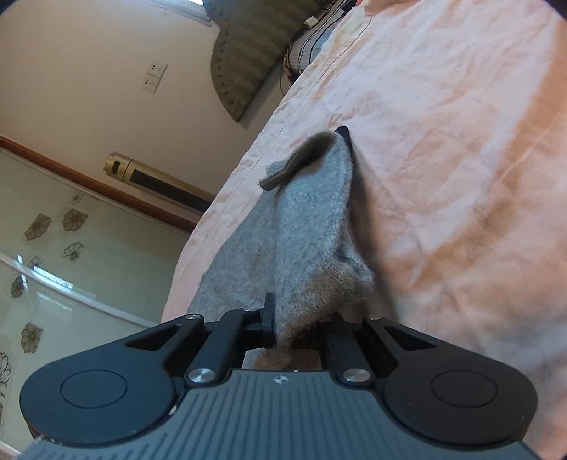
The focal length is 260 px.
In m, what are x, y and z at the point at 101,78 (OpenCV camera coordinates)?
(-0.960, -0.854, 0.973)

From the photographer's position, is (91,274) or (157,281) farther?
(157,281)

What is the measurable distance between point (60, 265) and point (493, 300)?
1.392 metres

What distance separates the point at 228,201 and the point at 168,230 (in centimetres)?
113.3

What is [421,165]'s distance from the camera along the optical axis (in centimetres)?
15.4

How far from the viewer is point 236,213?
49.8 centimetres

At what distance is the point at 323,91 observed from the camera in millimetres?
359

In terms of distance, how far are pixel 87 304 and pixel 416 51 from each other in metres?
1.249

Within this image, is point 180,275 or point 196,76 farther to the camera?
point 196,76

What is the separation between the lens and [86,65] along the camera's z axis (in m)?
0.902

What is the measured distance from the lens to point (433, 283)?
0.121 meters

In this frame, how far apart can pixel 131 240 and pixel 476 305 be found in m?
1.534

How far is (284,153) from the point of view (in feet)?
1.304

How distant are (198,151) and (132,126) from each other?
16.35 inches

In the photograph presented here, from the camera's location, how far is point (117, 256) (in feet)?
3.857

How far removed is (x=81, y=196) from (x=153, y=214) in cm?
50.0

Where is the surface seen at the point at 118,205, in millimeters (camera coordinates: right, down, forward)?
(-1004, -199, 1410)

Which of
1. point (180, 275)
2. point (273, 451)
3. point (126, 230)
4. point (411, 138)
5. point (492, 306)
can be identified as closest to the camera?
point (273, 451)

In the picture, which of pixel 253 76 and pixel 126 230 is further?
pixel 126 230

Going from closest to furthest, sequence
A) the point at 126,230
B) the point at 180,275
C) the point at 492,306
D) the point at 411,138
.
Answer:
1. the point at 492,306
2. the point at 411,138
3. the point at 180,275
4. the point at 126,230

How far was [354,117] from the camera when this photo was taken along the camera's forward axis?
253mm

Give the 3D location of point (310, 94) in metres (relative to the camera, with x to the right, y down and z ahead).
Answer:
(0.050, -0.243, 0.401)

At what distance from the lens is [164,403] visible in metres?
0.044
